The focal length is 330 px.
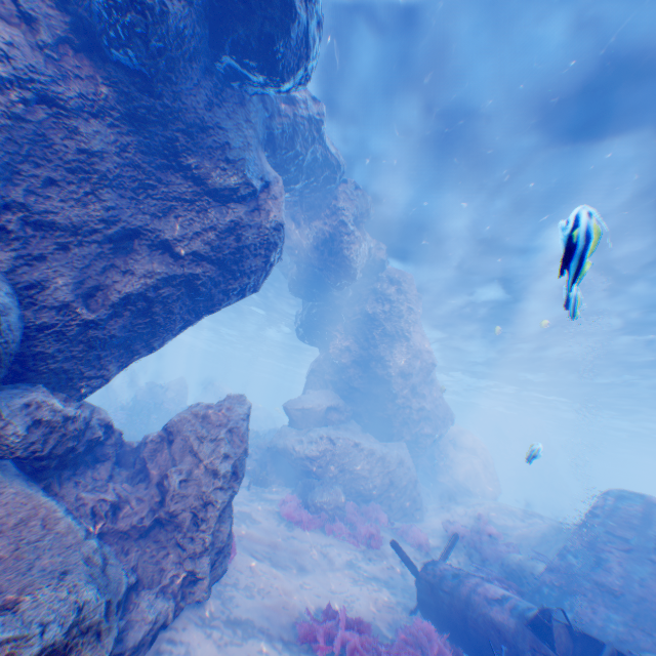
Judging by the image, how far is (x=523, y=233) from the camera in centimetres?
1338

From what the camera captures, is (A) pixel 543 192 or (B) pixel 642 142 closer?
(B) pixel 642 142

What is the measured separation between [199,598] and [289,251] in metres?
12.3

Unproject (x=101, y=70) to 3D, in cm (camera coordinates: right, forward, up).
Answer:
(-340, 493, 388)

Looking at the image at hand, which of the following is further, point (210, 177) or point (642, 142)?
point (642, 142)

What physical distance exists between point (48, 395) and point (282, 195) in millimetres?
5914

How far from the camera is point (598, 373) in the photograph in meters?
25.7

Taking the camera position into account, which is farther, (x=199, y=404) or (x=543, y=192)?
(x=543, y=192)

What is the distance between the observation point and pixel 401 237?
15688 millimetres

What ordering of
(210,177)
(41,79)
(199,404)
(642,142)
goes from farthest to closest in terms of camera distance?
(642,142) → (199,404) → (210,177) → (41,79)

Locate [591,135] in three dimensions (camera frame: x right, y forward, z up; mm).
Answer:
(7368, 9156, 5365)

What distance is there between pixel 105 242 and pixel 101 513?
4.47 metres

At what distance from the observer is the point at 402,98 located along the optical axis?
9523 mm

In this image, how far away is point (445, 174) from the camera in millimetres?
11641

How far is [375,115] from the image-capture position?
10203mm

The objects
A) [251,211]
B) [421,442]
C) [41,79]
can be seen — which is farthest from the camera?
[421,442]

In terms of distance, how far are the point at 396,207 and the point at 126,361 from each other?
457 inches

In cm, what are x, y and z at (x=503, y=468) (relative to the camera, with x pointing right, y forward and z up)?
(2450, 4572, -1964)

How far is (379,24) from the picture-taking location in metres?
7.97

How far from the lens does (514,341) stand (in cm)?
2400

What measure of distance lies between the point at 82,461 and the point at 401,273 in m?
15.9

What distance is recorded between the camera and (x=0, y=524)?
400 cm

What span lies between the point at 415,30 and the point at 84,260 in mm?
8965
